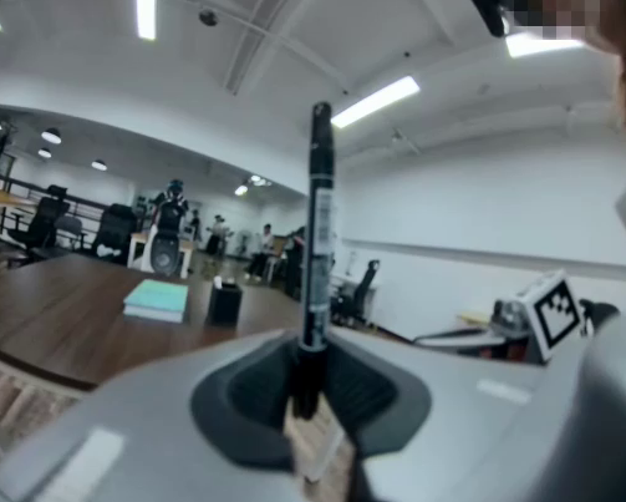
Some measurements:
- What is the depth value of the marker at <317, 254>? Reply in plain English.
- Approximately 0.3 feet.
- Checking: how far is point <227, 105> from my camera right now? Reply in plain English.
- Its depth is about 7.9 feet.
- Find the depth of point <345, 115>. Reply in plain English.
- Approximately 6.7 feet.
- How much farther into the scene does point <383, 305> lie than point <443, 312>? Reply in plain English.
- Something like 2.5 feet.
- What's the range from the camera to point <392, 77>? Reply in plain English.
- Point <392, 77> sits about 5.7 feet away.
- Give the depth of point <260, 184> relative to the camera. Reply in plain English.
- Its depth is about 17.0 feet.
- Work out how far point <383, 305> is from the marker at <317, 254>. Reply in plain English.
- About 11.0 feet apart.
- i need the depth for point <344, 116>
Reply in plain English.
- It's roughly 6.8 feet from the lens.
